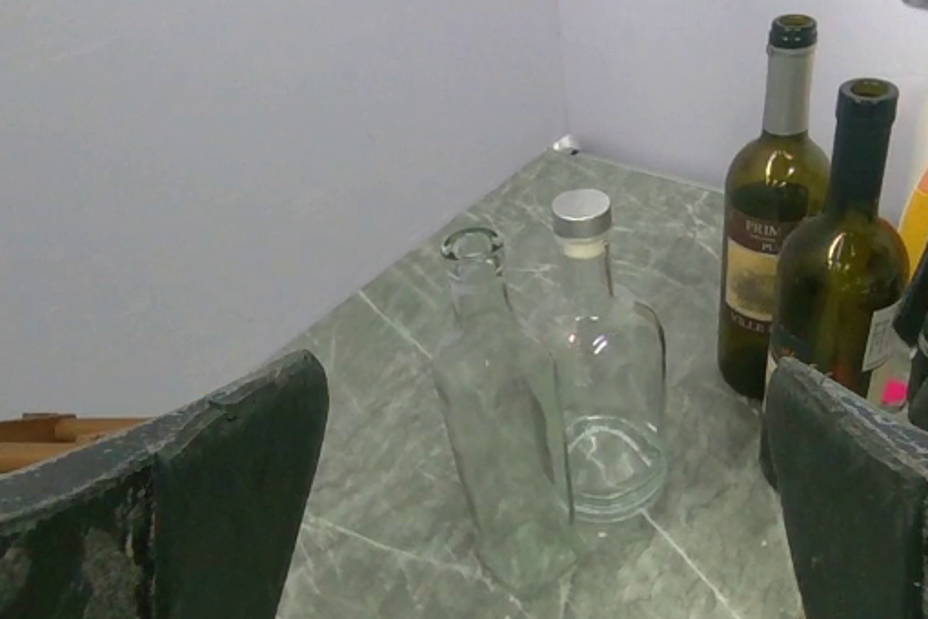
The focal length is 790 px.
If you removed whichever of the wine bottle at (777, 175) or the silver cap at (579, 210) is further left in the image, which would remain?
The wine bottle

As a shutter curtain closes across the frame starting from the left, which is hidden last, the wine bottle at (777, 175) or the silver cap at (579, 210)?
The wine bottle

